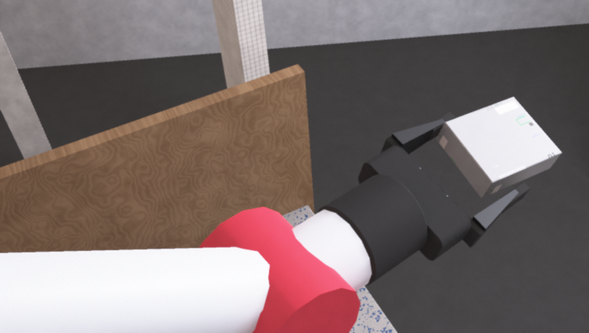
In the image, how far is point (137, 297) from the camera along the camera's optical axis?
1.320 feet

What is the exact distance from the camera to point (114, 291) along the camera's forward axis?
39.4cm

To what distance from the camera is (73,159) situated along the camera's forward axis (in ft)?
2.686

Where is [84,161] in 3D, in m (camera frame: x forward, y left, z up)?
(0.827, 0.256, 0.006)

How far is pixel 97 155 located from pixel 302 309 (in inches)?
18.00

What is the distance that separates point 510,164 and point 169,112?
1.426 feet

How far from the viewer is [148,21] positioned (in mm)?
2845

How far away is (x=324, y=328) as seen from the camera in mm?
497

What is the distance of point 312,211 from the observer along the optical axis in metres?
1.090

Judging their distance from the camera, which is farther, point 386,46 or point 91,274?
point 386,46

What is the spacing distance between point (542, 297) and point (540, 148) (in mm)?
1491

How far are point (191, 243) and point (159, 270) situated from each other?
1.938 feet

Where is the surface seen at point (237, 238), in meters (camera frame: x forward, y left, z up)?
(0.505, 0.042, -0.054)

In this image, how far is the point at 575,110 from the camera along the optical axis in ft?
8.345

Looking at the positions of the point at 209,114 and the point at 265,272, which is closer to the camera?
the point at 265,272

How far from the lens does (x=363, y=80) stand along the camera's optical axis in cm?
275.9

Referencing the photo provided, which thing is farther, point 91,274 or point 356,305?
point 356,305

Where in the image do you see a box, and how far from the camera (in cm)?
(497, 146), 62.1 cm
